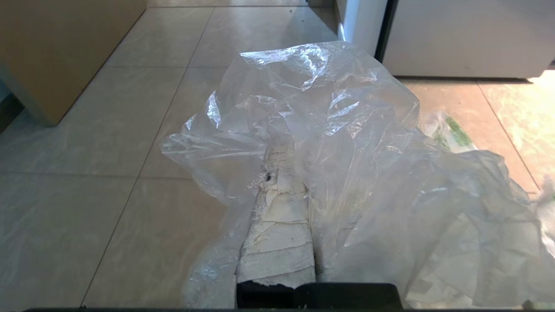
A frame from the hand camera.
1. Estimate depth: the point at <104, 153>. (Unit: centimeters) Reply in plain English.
The point at <104, 153> lies at roughly 101.3 centimeters from the camera.
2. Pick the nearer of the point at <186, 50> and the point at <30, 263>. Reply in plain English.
From the camera's viewpoint, the closer of the point at <186, 50> and the point at <30, 263> is the point at <30, 263>.
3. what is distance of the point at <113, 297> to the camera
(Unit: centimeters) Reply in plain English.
From the lens, the point at <113, 297> is about 70.9 centimeters away.
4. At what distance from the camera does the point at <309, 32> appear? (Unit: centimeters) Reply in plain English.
The camera sees the point at <309, 32> at a depth of 151.8 centimeters.
